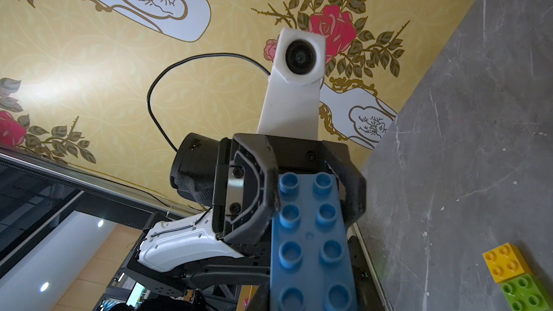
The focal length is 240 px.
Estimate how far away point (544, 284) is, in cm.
24.7
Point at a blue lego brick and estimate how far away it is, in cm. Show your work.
Location: (312, 281)
Edges: (271, 257), (348, 257)
Apparent span = 348 − 271 = 77 px
Actual span ≈ 3.0 cm
Depth = focal length × actual span / apparent span = 240 × 3.0 / 77 = 9.4 cm
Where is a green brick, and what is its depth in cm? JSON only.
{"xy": [532, 305], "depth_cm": 23.1}
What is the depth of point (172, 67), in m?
0.563
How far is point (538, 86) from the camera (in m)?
0.328
